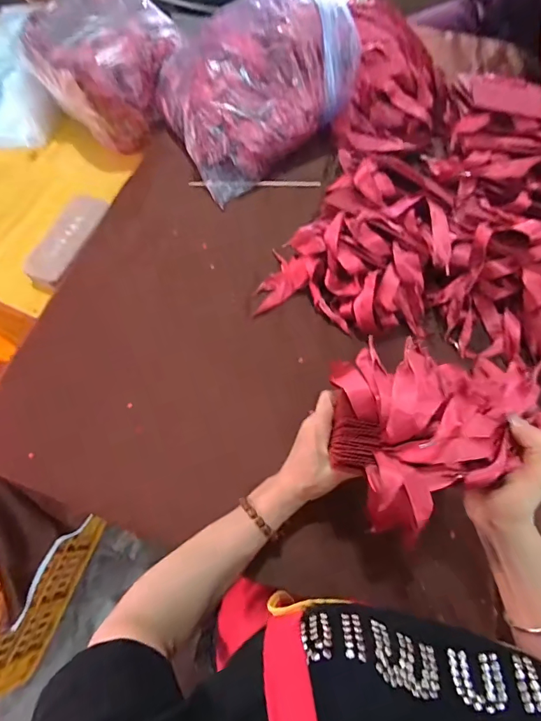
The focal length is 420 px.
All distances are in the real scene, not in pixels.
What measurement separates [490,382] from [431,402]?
0.06m

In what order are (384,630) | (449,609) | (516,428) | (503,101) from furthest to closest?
1. (503,101)
2. (449,609)
3. (516,428)
4. (384,630)

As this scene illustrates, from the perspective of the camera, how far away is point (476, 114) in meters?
0.57

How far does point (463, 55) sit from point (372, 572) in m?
0.87

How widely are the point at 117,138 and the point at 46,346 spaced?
1.362 ft

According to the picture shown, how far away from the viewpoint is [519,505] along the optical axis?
0.33 m

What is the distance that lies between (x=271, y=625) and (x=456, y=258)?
0.45m

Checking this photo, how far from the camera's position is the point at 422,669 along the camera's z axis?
24.8 cm

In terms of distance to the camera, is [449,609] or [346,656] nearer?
[346,656]

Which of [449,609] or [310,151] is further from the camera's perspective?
[310,151]

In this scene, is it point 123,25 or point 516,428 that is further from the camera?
point 123,25

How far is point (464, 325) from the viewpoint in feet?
1.73

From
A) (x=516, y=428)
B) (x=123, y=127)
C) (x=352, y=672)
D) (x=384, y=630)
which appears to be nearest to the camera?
(x=352, y=672)

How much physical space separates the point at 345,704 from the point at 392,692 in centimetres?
3.5

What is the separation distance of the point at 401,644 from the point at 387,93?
0.68 meters

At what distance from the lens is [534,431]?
31.9 centimetres

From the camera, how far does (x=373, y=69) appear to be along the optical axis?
60.1 cm

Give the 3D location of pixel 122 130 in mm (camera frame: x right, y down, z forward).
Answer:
(-245, -382, 694)

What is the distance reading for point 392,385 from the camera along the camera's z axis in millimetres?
338

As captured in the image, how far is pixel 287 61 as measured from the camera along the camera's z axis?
0.56 m

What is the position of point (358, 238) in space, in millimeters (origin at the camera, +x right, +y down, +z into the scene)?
(105, -146, 495)

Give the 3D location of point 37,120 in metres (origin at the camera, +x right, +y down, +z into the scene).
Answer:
(-0.423, -0.439, 0.765)

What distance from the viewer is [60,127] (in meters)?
0.77
